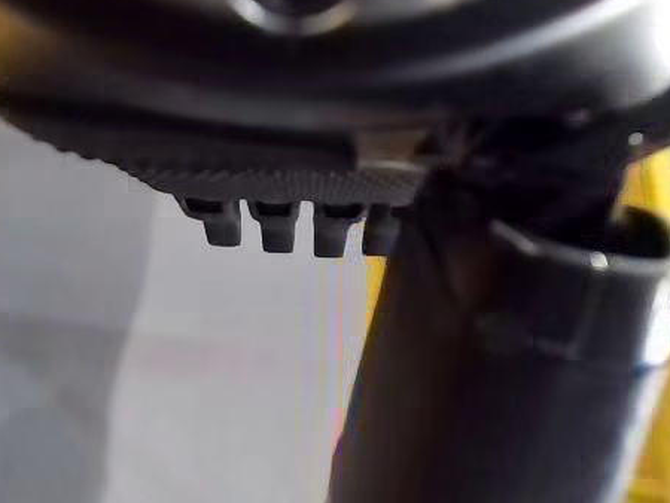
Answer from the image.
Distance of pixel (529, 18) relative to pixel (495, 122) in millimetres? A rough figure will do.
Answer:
8
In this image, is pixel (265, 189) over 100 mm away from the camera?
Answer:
Nope
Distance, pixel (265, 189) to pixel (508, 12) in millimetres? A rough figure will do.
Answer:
33
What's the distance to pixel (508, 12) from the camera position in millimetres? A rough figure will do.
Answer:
40
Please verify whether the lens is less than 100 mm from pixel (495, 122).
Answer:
Yep
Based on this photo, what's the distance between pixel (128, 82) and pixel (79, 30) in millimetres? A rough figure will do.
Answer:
5
